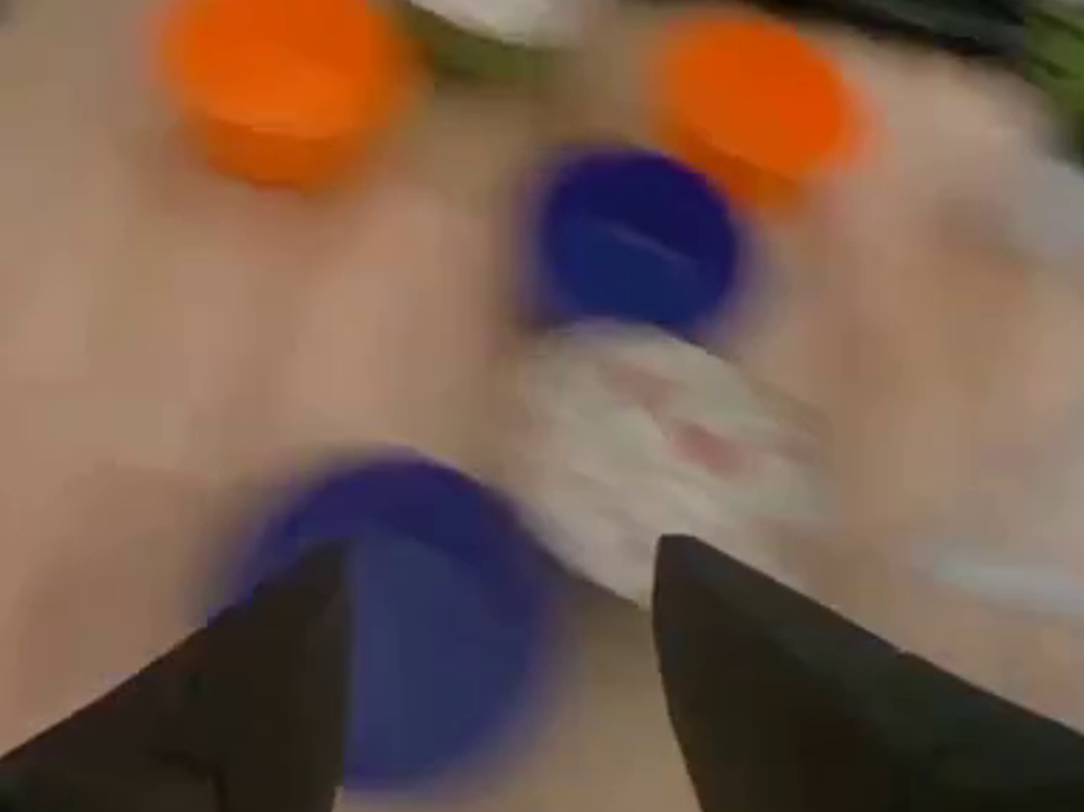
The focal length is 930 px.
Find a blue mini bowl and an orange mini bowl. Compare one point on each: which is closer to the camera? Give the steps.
Blue mini bowl: pixel (449, 580), depth ≈ 36.2 cm
Orange mini bowl: pixel (285, 55), depth ≈ 48.0 cm
Compare the depths: 36.2 < 48.0
Closer: blue mini bowl
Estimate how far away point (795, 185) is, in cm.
46.5
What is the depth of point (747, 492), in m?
0.375
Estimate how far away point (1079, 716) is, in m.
0.381
